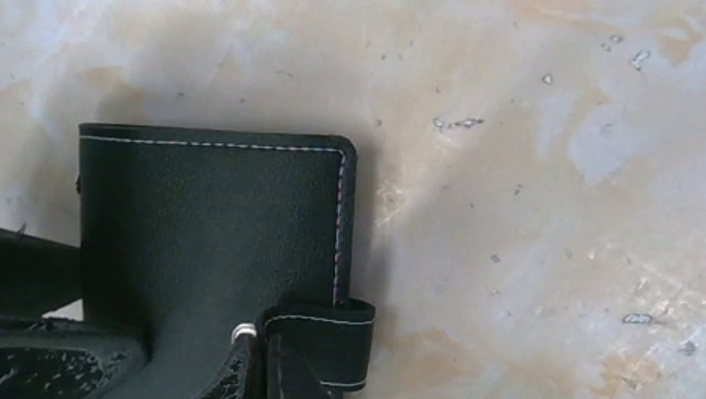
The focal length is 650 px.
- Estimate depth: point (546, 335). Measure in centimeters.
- 16.2 centimeters
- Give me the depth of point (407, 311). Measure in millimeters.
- 169 millimeters
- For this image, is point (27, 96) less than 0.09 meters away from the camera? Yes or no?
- no
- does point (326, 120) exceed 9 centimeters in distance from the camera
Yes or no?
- yes
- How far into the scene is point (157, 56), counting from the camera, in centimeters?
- 17.7 centimeters
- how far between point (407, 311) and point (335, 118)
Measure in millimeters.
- 53 millimeters
